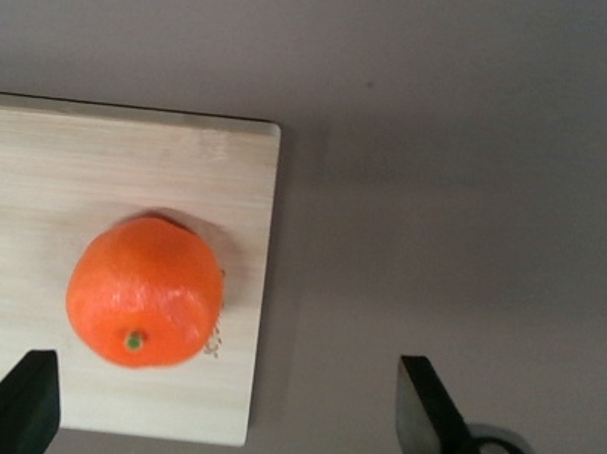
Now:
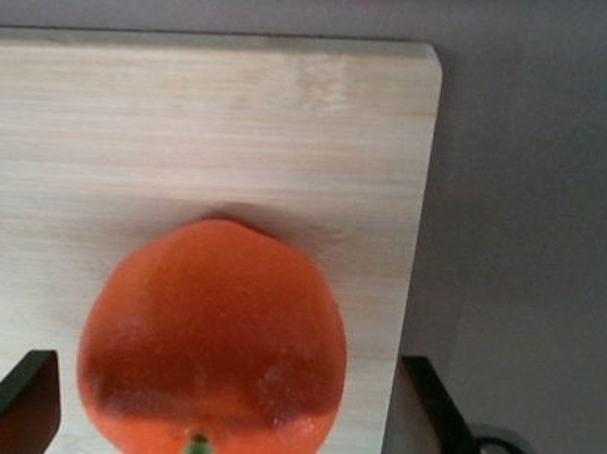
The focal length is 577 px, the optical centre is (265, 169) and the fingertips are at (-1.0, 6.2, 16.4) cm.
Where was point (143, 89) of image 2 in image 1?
[110, 141]
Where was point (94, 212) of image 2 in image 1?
[76, 209]
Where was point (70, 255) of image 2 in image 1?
[59, 234]
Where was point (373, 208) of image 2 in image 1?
[243, 214]
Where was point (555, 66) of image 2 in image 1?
[348, 138]
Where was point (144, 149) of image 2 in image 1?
[109, 174]
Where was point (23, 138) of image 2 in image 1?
[36, 164]
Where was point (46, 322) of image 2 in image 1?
[40, 276]
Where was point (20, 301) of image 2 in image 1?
[23, 262]
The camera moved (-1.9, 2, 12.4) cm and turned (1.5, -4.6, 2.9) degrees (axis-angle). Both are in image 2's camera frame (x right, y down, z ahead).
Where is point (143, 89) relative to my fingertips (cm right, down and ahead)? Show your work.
In image 1: (110, 141)
Lens distortion: small
Without the rotation = (110, 141) rotated by (-1.5, 4.6, -2.9) degrees = (158, 163)
Parallax in y = 163 - 89 = 74 px
Pixels from centre = 163 - 169 = -6 px
Depth = (focal length * move down - pixels from centre * move ahead) / parallax = (577 * 2 - (-6) * 12.4) / 74 = (1154 - (-74.4)) / 74 = 1228.4 / 74 = 16.6 cm
Right of the camera = (x - centre x) * depth / focal length = (143 - 265) * 16.6 / 577 = -3.5 cm
Down from the camera = (y - centre y) * depth / focal length = (89 - 169) * 16.6 / 577 = -2.3 cm
From the fingertips = (right, down, depth) - fingertips = (-3.5, -2.3, 16.6) - (-1.0, 6.2, 16.4) = (-2.5, -8.5, 0.2) cm
Between the fingers? no
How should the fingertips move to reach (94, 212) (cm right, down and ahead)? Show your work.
In image 1: (76, 209)
Lens distortion: small
Without the rotation = (76, 209) rotated by (-1.5, 4.6, -2.9) degrees = (128, 231)
Parallax in x = 128 - 94 = 34 px
Pixels from centre = 128 - 265 = -137 px
Depth = (focal length * move right - pixels from centre * move ahead) / parallax = (577 * (-1.9) - (-137) * 12.4) / 34 = (-1096.3 - (-1698.8)) / 34 = 602.5 / 34 = 17.7 cm
Right of the camera = (x - centre x) * depth / focal length = (94 - 265) * 17.7 / 577 = -5.2 cm
Down from the camera = (y - centre y) * depth / focal length = (212 - 169) * 17.7 / 577 = 1.3 cm
From the fingertips = (right, down, depth) - fingertips = (-5.2, 1.3, 17.7) - (-1.0, 6.2, 16.4) = (-4.2, -4.9, 1.3) cm
Between the fingers? no
